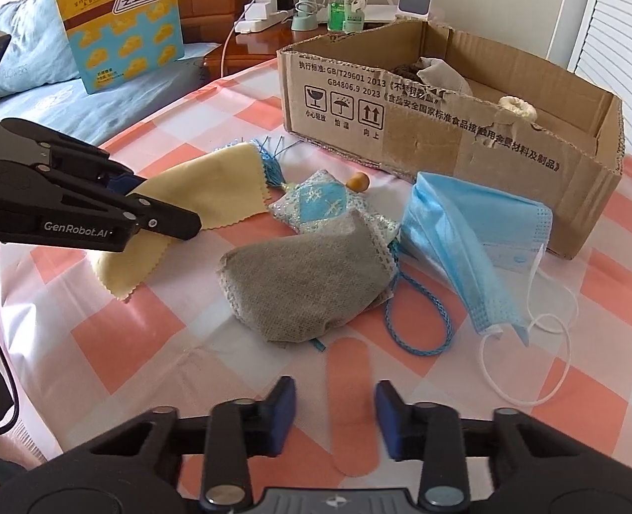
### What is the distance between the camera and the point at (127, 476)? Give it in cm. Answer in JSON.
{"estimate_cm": 5.7}

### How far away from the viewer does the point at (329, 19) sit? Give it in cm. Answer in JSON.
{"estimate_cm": 71.0}

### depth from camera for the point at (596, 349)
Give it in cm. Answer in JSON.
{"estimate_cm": 16.2}

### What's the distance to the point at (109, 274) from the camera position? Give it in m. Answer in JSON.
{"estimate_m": 0.186}

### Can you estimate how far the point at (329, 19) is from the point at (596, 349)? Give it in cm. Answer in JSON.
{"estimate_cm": 81.0}

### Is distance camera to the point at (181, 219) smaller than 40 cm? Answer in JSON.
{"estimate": true}

